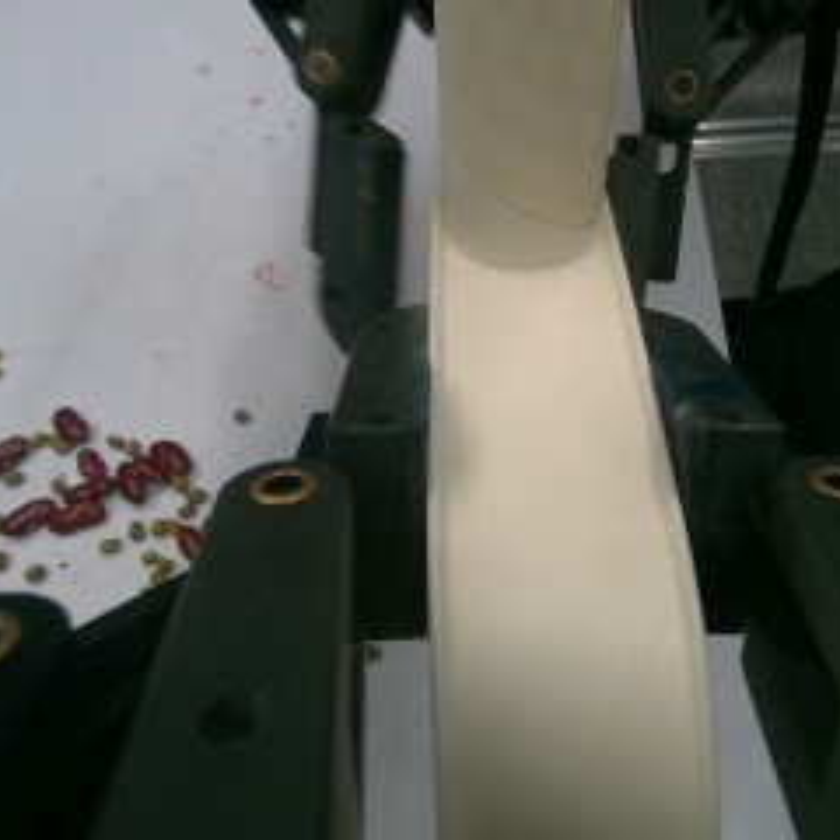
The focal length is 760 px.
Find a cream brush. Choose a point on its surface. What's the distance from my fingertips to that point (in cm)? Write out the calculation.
Where the fingertips would meet: pixel (516, 387), depth ~ 10.8 cm
Cream brush: pixel (565, 526), depth ~ 7.9 cm
Forward = object depth - fingertip depth = 7.9 - 10.8 = -2.9 cm
Right of the fingertips ~ 0.4 cm
Down from the fingertips ~ 1.6 cm
Distance = sqrt(forward**2 + right**2 + down**2) = sqrt((-2.9)**2 + 0.4**2 + 1.6**2) = 3.3 cm
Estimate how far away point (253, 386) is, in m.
0.243
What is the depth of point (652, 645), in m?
0.072
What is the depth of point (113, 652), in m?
0.067
